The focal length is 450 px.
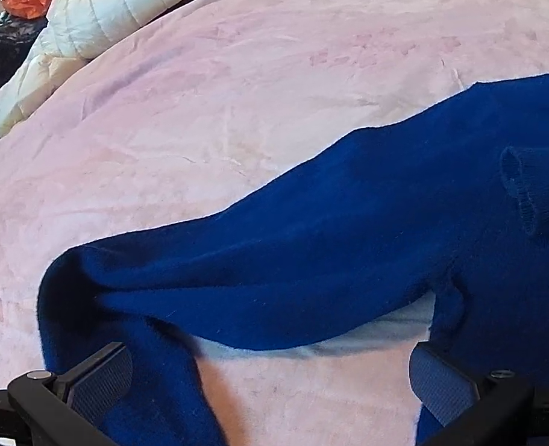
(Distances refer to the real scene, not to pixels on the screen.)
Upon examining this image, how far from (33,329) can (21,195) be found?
0.569 feet

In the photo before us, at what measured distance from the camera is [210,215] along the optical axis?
0.27 m

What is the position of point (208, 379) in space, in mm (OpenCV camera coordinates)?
(-31, 73, 201)

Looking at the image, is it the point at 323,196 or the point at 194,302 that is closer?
the point at 194,302

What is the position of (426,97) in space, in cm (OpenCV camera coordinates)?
(11.1, -9.2, 30.9)

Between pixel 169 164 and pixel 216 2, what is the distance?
16.69 inches

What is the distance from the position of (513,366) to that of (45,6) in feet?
3.30

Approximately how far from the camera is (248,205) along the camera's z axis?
0.893ft

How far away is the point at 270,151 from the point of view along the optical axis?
1.025 feet

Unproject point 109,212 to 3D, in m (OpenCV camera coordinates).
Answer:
(-0.122, -0.008, 0.319)

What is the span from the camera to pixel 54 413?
7.5 centimetres

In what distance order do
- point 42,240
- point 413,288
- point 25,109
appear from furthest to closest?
point 25,109 → point 42,240 → point 413,288

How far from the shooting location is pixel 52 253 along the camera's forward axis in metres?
0.31

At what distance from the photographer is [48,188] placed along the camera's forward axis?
37.3cm

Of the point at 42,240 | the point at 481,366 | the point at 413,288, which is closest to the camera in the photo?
the point at 481,366

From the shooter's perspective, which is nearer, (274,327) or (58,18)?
(274,327)

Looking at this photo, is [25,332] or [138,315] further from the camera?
[25,332]

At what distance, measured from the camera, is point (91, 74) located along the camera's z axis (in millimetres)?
621

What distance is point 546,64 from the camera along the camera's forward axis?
0.988 ft

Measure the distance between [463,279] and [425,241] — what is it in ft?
0.10

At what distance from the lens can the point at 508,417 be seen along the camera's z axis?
75mm

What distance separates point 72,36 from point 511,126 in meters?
0.72

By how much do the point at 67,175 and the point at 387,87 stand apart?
28.7 centimetres
